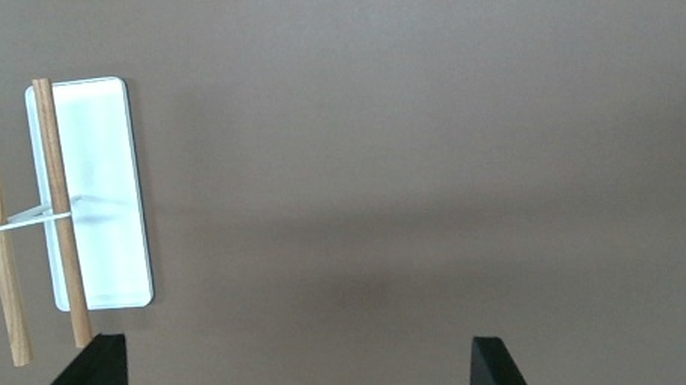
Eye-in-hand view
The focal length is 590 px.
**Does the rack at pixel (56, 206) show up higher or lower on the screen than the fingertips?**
higher

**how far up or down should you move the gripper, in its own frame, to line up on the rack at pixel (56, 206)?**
down 3.4 centimetres

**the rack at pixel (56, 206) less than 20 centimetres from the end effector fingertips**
no

